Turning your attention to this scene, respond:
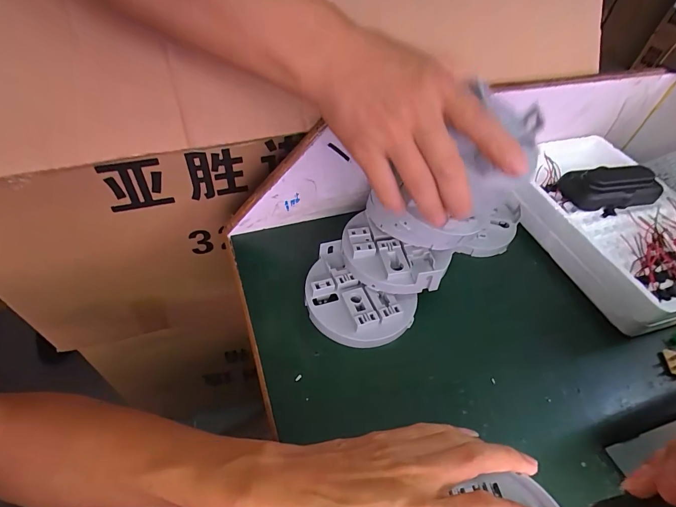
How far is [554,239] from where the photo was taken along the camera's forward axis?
0.378 metres

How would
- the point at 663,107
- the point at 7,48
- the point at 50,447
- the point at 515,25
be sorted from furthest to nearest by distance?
1. the point at 663,107
2. the point at 515,25
3. the point at 7,48
4. the point at 50,447

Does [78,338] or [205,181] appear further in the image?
[78,338]

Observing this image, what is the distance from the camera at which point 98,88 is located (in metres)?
0.306

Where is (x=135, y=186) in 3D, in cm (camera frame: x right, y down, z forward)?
(-22.0, -7.4, 38.0)

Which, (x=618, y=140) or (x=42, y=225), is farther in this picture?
(x=618, y=140)

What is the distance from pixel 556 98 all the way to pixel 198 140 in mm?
399

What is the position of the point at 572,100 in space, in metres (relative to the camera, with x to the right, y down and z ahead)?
(0.274, -0.179, 0.421)

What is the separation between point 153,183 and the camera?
1.260ft

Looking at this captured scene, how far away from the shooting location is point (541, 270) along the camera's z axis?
0.387m

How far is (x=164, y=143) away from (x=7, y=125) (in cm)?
17.7

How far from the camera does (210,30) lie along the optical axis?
0.775ft

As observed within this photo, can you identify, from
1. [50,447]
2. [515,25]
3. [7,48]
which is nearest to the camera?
[50,447]

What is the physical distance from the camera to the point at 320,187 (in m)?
0.376

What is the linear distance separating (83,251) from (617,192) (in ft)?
1.972

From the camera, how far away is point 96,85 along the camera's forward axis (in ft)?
0.996

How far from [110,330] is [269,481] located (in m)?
0.417

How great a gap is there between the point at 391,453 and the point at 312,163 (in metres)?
0.252

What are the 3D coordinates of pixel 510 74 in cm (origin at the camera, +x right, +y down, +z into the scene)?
(19.8, -20.7, 41.2)

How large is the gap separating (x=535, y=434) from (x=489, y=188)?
192 mm

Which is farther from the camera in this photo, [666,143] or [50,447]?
[666,143]

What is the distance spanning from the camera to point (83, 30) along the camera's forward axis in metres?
0.266

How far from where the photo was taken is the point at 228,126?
338 mm
